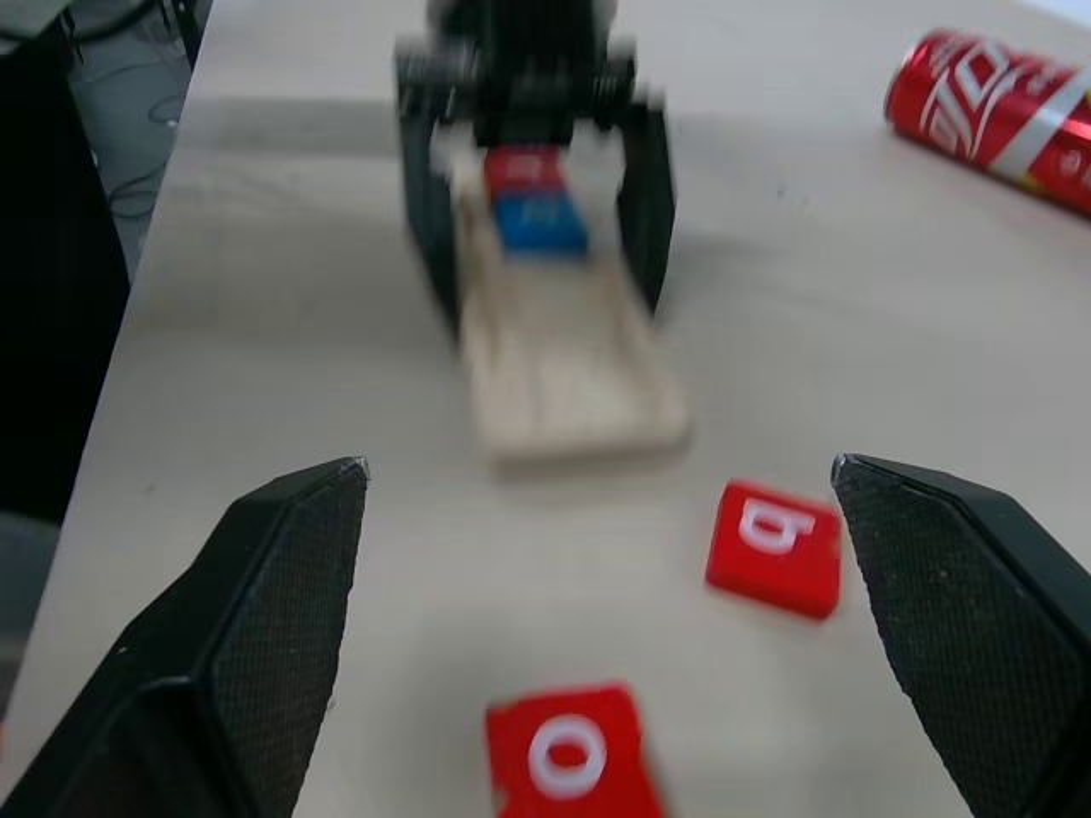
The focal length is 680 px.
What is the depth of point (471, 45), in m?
0.20
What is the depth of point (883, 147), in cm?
36.6
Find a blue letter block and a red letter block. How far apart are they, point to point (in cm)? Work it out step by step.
Blue letter block: at (541, 224), depth ≈ 24.0 cm
Red letter block: at (524, 171), depth ≈ 25.9 cm
Offset in the image plane ≈ 2.6 cm
Depth offset = 25.9 − 24.0 = 1.9 cm
Distance = √(offset in the image plane² + depth offset²) = √(2.6² + 1.9²) = 3.2 cm
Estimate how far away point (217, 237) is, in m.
0.26
